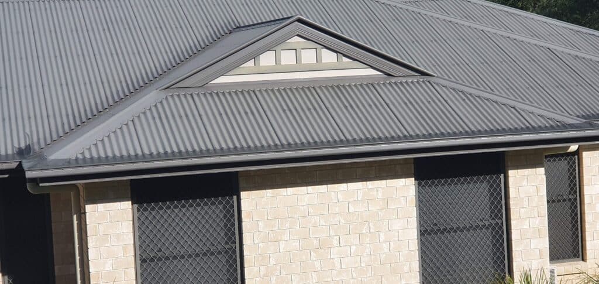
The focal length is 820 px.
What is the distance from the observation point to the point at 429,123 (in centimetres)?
1075

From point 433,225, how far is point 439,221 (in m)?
0.10

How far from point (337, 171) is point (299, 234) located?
950 millimetres

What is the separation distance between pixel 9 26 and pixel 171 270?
19.6ft

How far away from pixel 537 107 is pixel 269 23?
4.02 m

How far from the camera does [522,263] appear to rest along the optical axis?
11367 mm

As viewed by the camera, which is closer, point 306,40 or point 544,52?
point 306,40

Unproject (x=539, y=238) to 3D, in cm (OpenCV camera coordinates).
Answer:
(331, 133, 1139)

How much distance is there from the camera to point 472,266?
11.4 m

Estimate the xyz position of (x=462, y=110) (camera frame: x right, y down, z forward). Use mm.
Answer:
(2213, -428, 11148)

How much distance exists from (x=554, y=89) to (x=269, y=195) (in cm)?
524

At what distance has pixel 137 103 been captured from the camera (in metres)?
10.7

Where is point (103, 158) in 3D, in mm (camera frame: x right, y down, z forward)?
(-2212, 185, 9312)

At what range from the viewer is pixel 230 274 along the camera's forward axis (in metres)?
10.5

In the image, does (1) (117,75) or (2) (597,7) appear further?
(2) (597,7)

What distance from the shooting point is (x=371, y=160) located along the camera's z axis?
33.7 feet

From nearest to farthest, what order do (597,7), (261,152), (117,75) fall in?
(261,152), (117,75), (597,7)

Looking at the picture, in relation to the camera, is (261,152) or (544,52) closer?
(261,152)

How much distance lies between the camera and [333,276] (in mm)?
10727

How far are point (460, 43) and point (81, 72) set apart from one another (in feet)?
20.8

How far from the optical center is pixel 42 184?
9148mm

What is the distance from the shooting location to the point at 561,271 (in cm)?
1227

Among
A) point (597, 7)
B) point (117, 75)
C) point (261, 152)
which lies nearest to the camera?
point (261, 152)
